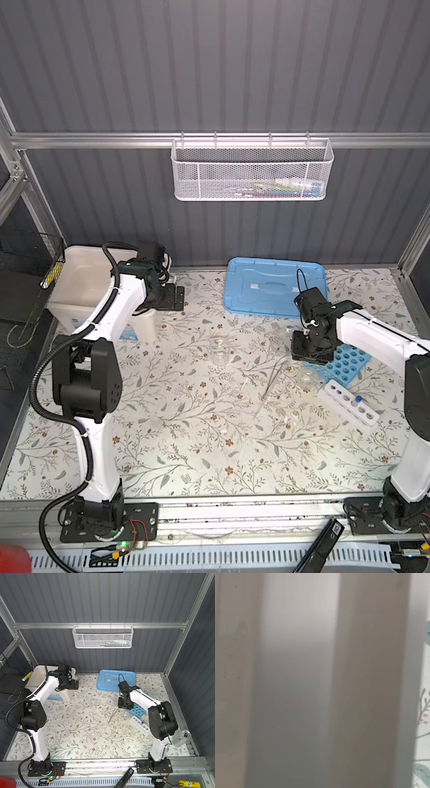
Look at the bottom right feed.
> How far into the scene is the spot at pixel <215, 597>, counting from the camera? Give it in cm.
Roughly 20.4cm
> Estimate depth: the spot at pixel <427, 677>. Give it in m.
Roughly 0.236m
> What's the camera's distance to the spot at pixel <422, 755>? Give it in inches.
Roughly 9.7in
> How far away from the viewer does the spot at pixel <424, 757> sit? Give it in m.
Roughly 0.246m
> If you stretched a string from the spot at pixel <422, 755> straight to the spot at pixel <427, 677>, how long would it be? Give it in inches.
Roughly 2.2in
